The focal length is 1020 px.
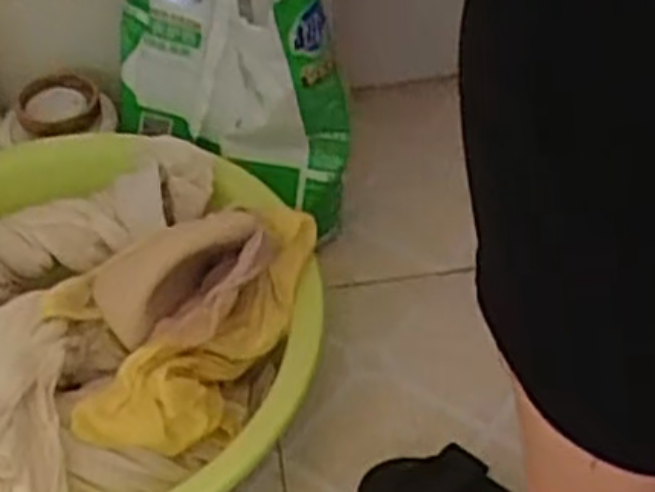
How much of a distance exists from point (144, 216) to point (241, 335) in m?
0.14

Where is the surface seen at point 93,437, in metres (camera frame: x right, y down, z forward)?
(-0.145, 0.119, 0.621)

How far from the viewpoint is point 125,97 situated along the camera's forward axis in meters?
0.90

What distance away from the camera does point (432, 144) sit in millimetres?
948

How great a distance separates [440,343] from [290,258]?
17.0 centimetres

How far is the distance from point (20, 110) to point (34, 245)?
0.18 metres

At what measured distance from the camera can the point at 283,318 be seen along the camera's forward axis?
68.4cm

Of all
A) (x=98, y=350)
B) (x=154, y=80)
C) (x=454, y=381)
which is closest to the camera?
(x=98, y=350)

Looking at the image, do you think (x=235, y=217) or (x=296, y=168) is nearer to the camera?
(x=235, y=217)

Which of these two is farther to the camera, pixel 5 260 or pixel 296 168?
pixel 296 168

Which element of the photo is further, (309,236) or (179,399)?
(309,236)

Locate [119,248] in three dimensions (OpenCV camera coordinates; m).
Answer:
(-0.154, 0.002, 0.752)

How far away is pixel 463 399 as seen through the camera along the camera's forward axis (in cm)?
76.5

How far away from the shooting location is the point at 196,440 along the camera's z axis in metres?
0.63

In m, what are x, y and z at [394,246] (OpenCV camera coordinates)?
(0.056, 0.001, 0.861)

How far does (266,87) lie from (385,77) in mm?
588

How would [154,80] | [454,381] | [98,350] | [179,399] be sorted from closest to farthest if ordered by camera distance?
[179,399] → [98,350] → [454,381] → [154,80]

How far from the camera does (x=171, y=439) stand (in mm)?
620

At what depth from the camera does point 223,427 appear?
0.65 metres

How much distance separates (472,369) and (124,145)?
322 mm

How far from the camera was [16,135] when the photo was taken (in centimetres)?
88.5

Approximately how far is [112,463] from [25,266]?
7.73 inches

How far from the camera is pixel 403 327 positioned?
823 millimetres
